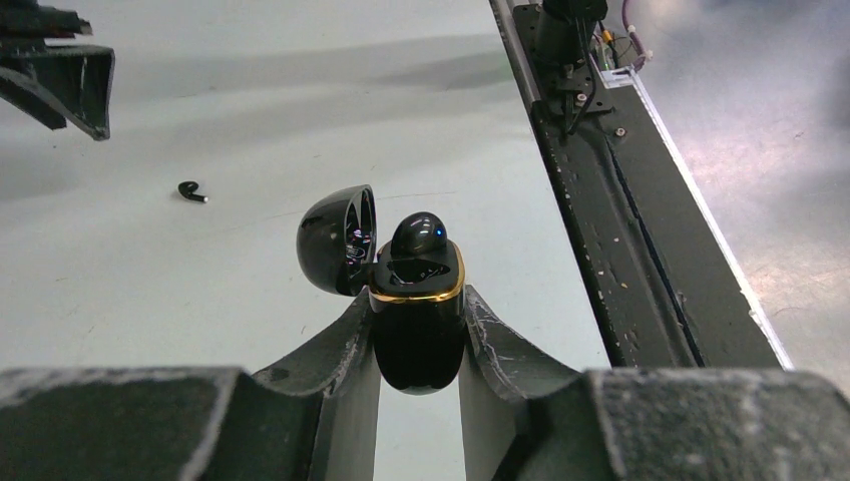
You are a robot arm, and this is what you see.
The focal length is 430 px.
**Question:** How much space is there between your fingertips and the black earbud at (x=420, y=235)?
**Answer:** 1.8 inches

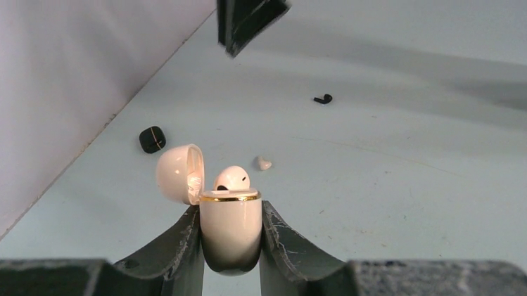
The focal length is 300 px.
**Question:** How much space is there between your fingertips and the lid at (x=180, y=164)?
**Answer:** 2.1 inches

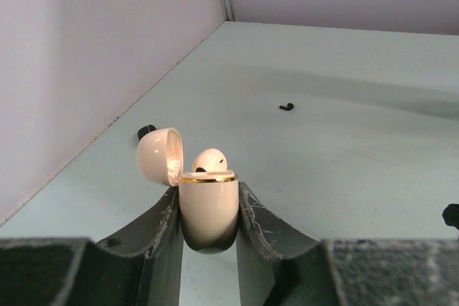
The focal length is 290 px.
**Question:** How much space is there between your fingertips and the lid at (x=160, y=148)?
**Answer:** 2.1 inches

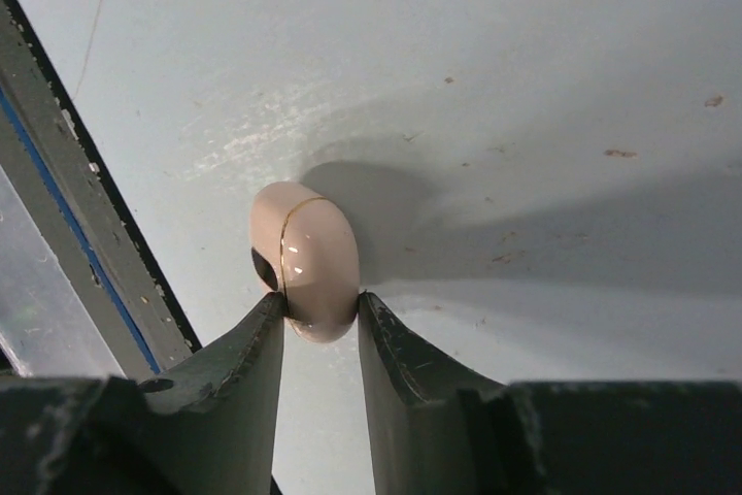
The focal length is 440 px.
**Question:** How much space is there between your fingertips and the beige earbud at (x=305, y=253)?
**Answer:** 1.1 inches

